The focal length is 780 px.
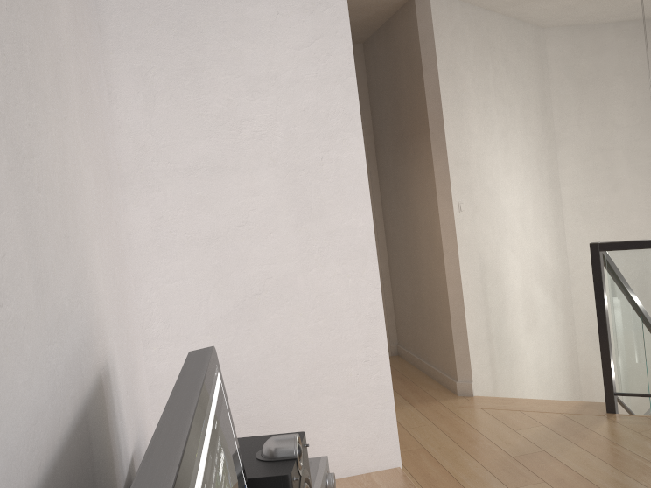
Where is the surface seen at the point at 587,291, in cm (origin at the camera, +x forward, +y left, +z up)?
(705, -240, -44)

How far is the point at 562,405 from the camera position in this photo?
4761 millimetres

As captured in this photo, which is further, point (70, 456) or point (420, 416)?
point (420, 416)

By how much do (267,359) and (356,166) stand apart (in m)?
0.53

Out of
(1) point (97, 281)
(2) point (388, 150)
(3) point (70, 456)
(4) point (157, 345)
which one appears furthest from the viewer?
(2) point (388, 150)

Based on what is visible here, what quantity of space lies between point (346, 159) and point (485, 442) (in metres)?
2.81

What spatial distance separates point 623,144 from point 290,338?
5.95 m

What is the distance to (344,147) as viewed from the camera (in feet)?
6.36

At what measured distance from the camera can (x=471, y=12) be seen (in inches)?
219

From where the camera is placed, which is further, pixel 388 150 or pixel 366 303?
pixel 388 150

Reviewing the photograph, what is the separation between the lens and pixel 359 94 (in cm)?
660

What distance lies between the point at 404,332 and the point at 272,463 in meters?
5.37

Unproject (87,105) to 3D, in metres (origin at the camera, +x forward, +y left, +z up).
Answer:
(1.35, 0.41, 0.24)

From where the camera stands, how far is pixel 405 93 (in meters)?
5.57

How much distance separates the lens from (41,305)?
72 centimetres

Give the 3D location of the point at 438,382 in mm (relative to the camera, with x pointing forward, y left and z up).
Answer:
(5652, -827, -1011)

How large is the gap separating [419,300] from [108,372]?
4883mm

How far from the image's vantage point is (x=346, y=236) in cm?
195

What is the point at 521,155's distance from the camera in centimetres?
621

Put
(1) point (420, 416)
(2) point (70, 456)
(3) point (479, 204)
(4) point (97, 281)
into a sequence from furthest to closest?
(3) point (479, 204)
(1) point (420, 416)
(4) point (97, 281)
(2) point (70, 456)

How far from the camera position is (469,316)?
17.1 feet

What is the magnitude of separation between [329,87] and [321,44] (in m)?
0.11

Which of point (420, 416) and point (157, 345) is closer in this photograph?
point (157, 345)
